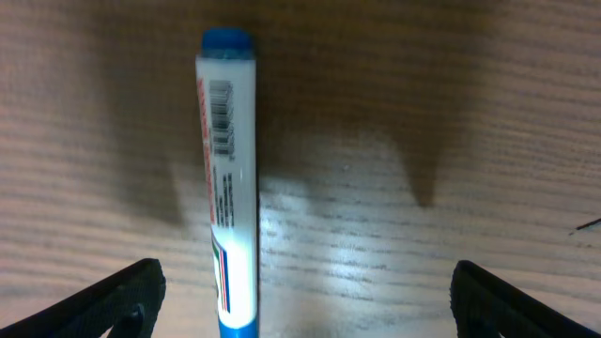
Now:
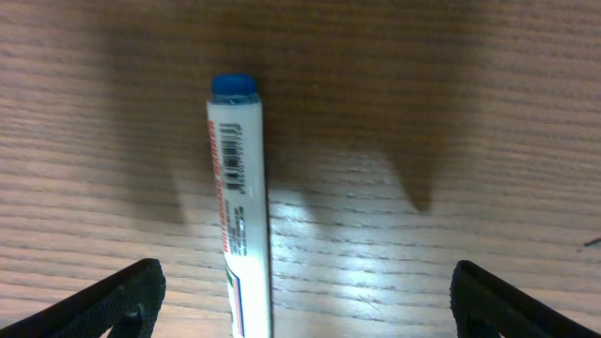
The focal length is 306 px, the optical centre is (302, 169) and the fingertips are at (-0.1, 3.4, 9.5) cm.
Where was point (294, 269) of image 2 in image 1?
[284, 245]
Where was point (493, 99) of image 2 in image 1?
[500, 72]
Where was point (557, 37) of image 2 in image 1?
[569, 7]
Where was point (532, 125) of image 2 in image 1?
[537, 103]
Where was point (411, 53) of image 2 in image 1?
[417, 18]
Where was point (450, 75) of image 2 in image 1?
[456, 44]
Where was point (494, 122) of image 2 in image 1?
[499, 98]
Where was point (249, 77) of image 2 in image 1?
[243, 32]
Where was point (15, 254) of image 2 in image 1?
out of view
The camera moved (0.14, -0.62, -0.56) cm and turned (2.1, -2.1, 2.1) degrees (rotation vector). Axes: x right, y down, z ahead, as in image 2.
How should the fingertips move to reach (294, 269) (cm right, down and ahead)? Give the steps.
In image 1: (284, 245)
Lens distortion: small
Corrected for the turn = (284, 245) rotated by (-2.1, 2.1, -2.1) degrees = (298, 257)
Disparity in y = 257 - 269 = -12 px
Pixels from centre = 257 - 169 = 88 px
Depth = (focal length × move down - pixels from centre × move ahead) / disparity = (306 × (-0.62) - 88 × (-0.56)) / (-12) = (-189.72 - (-49.28)) / (-12) = -140.44 / (-12) = 11.7 cm
Right of the camera = (x - centre x) × depth / focal length = (294 - 302) × 11.7 / 306 = -0.3 cm
Down from the camera = (y - centre y) × depth / focal length = (269 - 169) × 11.7 / 306 = 3.8 cm
From the fingertips = (right, down, depth) - fingertips = (-0.3, 3.8, 11.7) - (-0.1, 3.4, 9.5) = (-0.2, 0.4, 2.2) cm
Would the fingertips close on that exact spot? no
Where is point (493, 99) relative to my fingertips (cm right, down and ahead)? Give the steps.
In image 1: (500, 72)
Lens distortion: small
Corrected for the turn = (500, 72) rotated by (-2.1, 2.1, -2.1) degrees = (510, 75)
Disparity in y = 75 - 99 = -24 px
Pixels from centre = 75 - 169 = -94 px
Depth = (focal length × move down - pixels from centre × move ahead) / disparity = (306 × (-0.62) - (-94) × (-0.56)) / (-24) = (-189.72 - 52.64) / (-24) = -242.36 / (-24) = 10.1 cm
Right of the camera = (x - centre x) × depth / focal length = (493 - 302) × 10.1 / 306 = 6.3 cm
Down from the camera = (y - centre y) × depth / focal length = (99 - 169) × 10.1 / 306 = -2.3 cm
From the fingertips = (right, down, depth) - fingertips = (6.3, -2.3, 10.1) - (-0.1, 3.4, 9.5) = (6.4, -5.7, 0.6) cm
Would the fingertips close on that exact spot? no
